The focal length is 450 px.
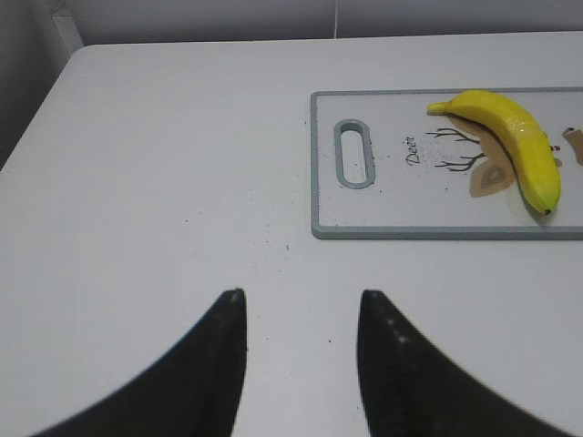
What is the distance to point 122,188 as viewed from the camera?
47.9 centimetres

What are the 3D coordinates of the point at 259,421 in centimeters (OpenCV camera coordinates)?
(-2.5, 15.6, 32.3)

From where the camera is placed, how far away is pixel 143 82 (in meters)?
0.606

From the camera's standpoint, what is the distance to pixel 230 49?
2.145ft

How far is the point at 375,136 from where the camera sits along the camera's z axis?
0.512 metres

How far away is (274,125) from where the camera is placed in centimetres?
53.9

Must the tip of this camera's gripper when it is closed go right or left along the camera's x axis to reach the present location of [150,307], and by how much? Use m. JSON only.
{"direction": "left", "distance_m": 0.125}

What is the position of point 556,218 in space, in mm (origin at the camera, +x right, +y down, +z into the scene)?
(249, 13, 428)

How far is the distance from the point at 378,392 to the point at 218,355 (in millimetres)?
37

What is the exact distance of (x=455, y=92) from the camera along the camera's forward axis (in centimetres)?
56.2

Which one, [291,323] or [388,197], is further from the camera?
[388,197]

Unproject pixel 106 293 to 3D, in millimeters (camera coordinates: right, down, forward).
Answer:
(-165, 78, 396)

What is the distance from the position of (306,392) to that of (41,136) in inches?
17.09

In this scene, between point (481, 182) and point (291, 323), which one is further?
point (481, 182)

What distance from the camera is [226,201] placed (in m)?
0.462

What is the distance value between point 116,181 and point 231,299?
417 mm

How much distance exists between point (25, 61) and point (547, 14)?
2.598ft

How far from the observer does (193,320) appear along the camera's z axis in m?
0.376

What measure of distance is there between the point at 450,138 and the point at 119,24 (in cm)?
53.0

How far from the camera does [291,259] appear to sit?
41.3cm

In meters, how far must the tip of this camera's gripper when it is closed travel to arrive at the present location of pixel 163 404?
0.056

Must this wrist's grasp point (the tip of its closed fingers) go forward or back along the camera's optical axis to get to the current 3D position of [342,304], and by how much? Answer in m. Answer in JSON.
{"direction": "forward", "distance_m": 0.261}

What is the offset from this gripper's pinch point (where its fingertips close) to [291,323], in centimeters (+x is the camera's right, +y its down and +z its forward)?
(-0.5, 6.6, 25.1)

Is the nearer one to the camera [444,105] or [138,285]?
[138,285]

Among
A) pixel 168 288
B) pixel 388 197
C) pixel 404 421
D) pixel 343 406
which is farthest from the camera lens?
pixel 388 197

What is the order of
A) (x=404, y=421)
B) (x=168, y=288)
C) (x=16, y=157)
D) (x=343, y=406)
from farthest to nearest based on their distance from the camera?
(x=16, y=157) > (x=168, y=288) > (x=343, y=406) > (x=404, y=421)

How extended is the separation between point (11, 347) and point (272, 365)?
0.214 meters
